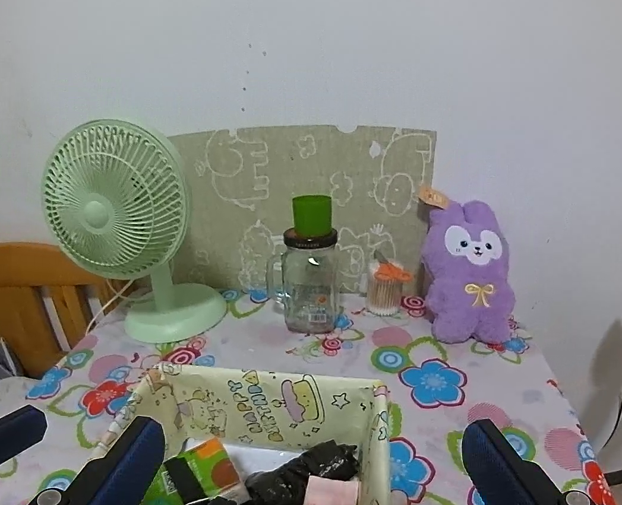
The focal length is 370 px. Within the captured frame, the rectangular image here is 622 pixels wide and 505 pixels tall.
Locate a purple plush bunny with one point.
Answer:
(469, 273)

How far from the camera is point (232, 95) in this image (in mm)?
553

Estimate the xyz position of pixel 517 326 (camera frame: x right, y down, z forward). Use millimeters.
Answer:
(331, 107, 512)

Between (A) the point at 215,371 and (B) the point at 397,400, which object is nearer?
(A) the point at 215,371

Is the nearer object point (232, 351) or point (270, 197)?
point (232, 351)

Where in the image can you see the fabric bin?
(255, 386)

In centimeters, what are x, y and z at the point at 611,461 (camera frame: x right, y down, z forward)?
(97.4, 60.6, 72.1)

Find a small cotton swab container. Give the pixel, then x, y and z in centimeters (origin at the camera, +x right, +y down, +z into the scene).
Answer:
[384,291], at (11.1, 5.8, 54.2)

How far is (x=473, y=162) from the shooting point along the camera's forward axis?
21.36 inches

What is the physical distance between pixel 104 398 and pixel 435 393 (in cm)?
40.1

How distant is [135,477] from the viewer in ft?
0.252

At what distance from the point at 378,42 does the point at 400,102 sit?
0.342ft

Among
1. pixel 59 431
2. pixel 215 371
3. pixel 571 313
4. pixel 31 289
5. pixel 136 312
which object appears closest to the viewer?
pixel 215 371

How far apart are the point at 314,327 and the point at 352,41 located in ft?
1.454

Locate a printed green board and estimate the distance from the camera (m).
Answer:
(221, 178), 0.602 m

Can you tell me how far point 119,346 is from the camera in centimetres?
48.8

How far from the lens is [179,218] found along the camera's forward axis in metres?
0.426

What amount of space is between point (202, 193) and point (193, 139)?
96 millimetres

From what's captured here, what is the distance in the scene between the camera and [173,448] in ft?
0.914

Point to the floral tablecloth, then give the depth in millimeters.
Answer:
(441,380), 404 millimeters

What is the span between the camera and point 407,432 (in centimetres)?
32.6

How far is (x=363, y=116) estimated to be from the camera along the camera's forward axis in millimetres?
544

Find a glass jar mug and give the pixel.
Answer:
(309, 285)
